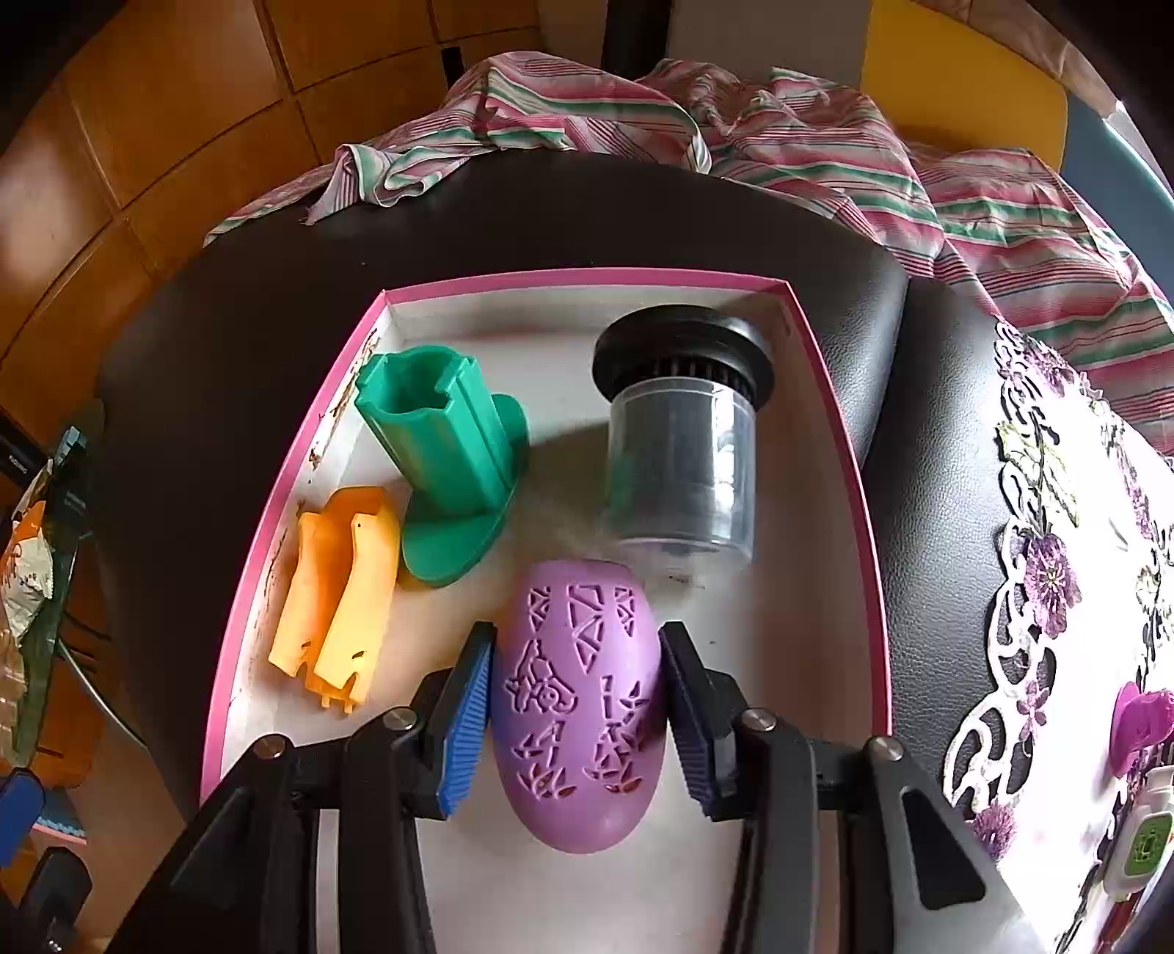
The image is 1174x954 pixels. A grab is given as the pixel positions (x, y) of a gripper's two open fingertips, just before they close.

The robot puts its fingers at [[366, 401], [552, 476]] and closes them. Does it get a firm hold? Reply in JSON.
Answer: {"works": true}

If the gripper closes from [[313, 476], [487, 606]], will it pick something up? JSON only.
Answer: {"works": false, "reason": "slips"}

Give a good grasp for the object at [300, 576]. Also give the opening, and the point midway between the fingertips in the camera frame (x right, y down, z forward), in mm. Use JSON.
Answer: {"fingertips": [[342, 420], [513, 536]], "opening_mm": 82, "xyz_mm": [-50, -13, 130]}

